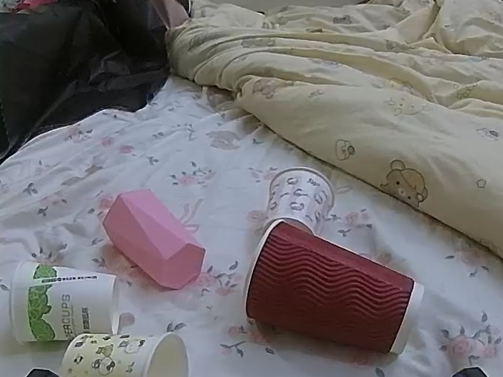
(1) Suppose the photo is turned upside down. Does the green-printed white cup at (64, 303) end up nearer the top than the yellow bear-print cup at (127, 373)?
A) no
B) yes
Solution: A
(2) Which direction, right or left in the image, do you nudge the ribbed red cup at (328, 288) to move it farther from the yellow bear-print cup at (127, 373)?
A) left
B) right
Solution: B
(3) Suppose the image were accidentally flipped horizontally. Would the small patterned cup at (302, 195) then show up to the left or right of the yellow bear-print cup at (127, 373)?
A) right
B) left
Solution: B
(4) Which direction, right or left, is a sideways-moving arm going if it passes over the small patterned cup at (302, 195) before the pink faceted cup at (157, 239)?
A) right
B) left
Solution: B
(5) When passing the ribbed red cup at (328, 288) over to the green-printed white cup at (64, 303), does the object travel rightward in the photo?
A) no
B) yes
Solution: A
(6) If a cloth is pulled across the picture starting from the left edge, which gets covered first: the green-printed white cup at (64, 303) or the pink faceted cup at (157, 239)?
A) the pink faceted cup
B) the green-printed white cup
Solution: B
